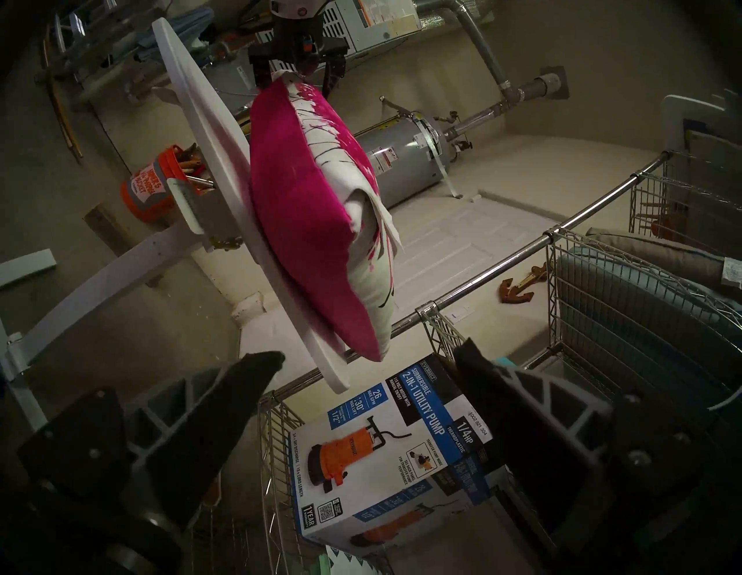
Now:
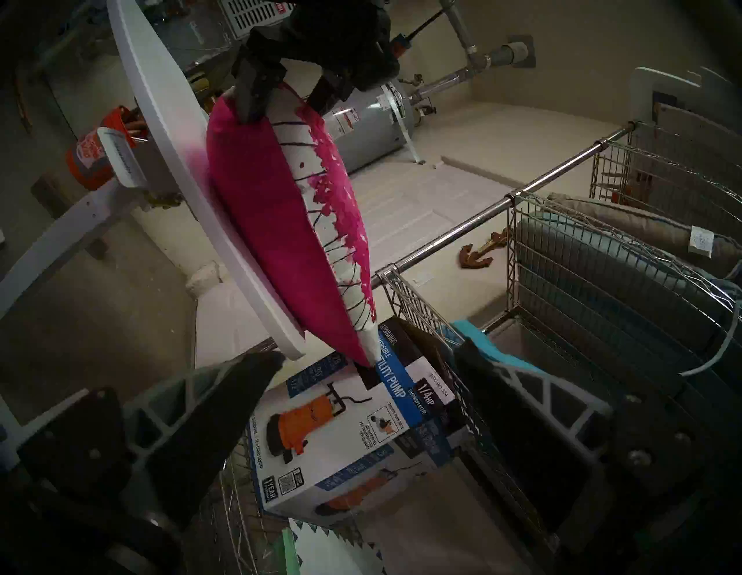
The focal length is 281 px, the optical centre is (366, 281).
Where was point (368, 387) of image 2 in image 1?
[407, 423]
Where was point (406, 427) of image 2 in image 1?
[444, 464]
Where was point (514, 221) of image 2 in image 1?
[554, 257]
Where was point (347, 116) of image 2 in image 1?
[385, 155]
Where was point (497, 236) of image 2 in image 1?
[537, 269]
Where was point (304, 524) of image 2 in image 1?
[340, 552]
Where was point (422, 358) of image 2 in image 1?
[462, 396]
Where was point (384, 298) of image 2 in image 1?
[424, 334]
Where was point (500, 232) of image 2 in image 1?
[540, 266]
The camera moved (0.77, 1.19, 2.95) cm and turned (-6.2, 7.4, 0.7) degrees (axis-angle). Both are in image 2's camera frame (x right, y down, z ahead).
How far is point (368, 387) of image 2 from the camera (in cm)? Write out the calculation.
Same point in image 1: (407, 423)
Lens distortion: small
Without the rotation = (407, 423) rotated by (6.2, -7.4, -0.7) degrees = (371, 385)
Parallax in x = 371 - 368 = 3 px, too small to triangulate
Depth: about 44.5 cm
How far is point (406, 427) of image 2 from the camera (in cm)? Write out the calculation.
Same point in image 1: (444, 464)
Lens distortion: too large to triangulate
Depth: about 37.9 cm
